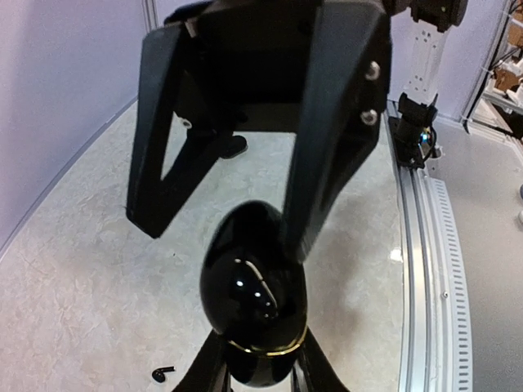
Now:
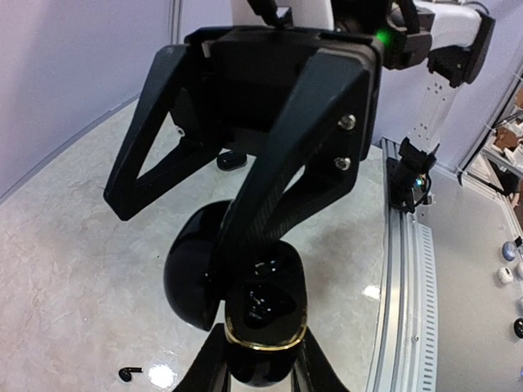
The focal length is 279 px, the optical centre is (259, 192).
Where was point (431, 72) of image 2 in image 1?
[416, 21]
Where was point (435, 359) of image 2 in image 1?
[468, 314]
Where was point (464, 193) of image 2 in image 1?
[473, 141]
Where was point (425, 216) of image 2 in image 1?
[436, 170]
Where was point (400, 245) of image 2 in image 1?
[415, 203]
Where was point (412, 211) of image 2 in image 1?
[422, 166]
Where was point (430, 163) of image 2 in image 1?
[432, 115]
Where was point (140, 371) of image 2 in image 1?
[173, 369]
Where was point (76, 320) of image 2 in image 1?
[104, 331]
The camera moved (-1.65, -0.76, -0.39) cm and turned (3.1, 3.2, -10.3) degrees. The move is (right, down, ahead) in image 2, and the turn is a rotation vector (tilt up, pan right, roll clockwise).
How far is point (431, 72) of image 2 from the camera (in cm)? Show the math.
In image 1: (416, 21)
Lens distortion: too large to triangulate
Depth by eye ≈ 38.8 cm
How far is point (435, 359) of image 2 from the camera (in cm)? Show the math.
In image 1: (468, 314)
Lens distortion: too large to triangulate
Depth by eye ≈ 33.6 cm
